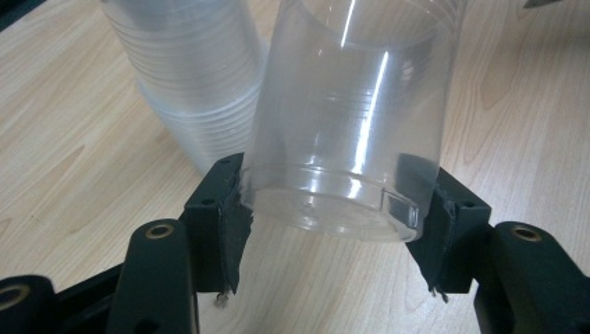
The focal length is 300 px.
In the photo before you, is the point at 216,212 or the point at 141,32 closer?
the point at 216,212

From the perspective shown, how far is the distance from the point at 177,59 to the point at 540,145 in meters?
0.261

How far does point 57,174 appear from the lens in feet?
0.785

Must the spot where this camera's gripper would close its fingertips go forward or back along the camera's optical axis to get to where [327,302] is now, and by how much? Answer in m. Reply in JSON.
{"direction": "forward", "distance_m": 0.074}

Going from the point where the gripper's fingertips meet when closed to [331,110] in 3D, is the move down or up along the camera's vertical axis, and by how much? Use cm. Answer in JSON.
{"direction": "up", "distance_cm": 2.1}

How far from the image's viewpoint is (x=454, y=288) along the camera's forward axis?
8.1cm

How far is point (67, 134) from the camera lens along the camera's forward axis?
25.7 centimetres

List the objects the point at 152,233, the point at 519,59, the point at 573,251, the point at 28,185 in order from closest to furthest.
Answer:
1. the point at 152,233
2. the point at 573,251
3. the point at 28,185
4. the point at 519,59

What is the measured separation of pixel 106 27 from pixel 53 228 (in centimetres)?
22.2

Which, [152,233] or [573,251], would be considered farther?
[573,251]

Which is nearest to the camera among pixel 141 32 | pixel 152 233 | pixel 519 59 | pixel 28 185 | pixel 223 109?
pixel 152 233

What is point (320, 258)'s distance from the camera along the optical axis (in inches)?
7.87

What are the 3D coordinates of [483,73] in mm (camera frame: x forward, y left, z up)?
(266, -167, 84)

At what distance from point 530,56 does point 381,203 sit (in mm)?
299

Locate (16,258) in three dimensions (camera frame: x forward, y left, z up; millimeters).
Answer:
(209, 194, -63)

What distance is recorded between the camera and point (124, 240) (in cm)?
21.2

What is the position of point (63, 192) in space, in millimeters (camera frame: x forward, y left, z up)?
(231, 179, -20)

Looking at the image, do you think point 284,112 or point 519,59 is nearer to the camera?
point 284,112

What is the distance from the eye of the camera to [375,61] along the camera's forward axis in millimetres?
73

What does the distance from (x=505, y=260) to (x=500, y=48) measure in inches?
11.48

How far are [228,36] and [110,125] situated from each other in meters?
0.185

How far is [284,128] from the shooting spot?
0.250 ft

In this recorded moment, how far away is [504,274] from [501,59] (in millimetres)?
282

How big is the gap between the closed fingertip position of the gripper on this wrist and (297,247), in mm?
102

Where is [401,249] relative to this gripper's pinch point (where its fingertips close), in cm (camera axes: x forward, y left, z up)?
(8.6, -6.1, -4.7)

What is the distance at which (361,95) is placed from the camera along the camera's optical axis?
72 mm

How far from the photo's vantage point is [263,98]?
0.086 meters
